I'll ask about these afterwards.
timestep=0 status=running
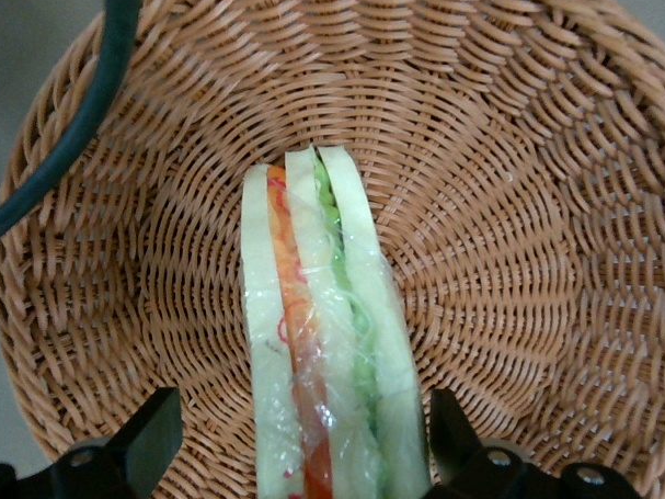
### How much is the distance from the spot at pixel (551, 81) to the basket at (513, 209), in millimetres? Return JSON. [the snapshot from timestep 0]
{"result_mm": 56}

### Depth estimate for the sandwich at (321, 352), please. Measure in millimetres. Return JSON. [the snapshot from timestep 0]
{"result_mm": 126}

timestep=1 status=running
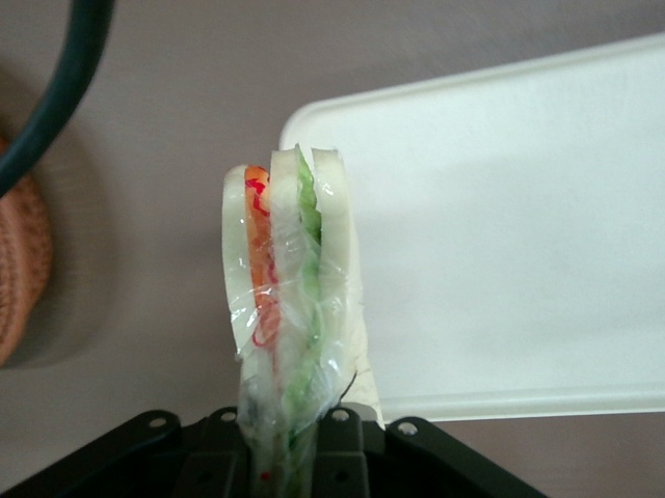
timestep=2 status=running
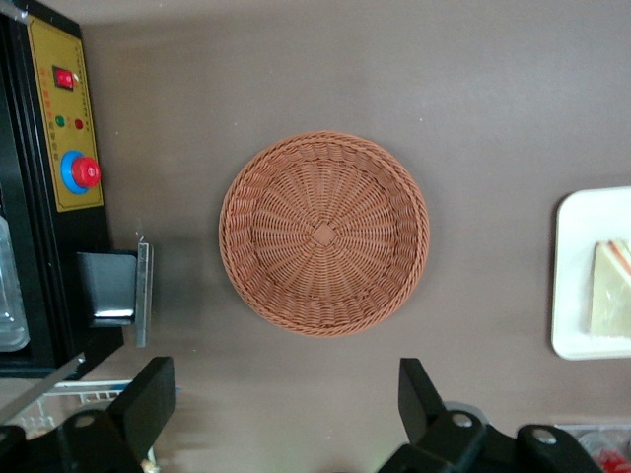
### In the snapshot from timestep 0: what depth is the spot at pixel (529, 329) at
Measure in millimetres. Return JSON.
{"result_mm": 199}

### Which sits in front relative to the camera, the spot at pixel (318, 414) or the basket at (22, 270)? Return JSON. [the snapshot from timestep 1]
{"result": "spot at pixel (318, 414)"}

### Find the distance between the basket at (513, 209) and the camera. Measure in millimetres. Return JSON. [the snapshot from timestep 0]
{"result_mm": 195}

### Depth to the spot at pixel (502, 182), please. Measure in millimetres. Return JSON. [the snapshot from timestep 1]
{"result_mm": 286}

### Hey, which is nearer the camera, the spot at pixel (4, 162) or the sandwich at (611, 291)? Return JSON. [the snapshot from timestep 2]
{"result": "spot at pixel (4, 162)"}

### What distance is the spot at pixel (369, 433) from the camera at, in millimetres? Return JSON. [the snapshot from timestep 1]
{"result_mm": 114}

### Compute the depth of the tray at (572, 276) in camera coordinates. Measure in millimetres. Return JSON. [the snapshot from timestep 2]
{"result_mm": 576}

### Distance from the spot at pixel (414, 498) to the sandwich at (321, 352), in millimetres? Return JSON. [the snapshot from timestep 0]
{"result_mm": 48}

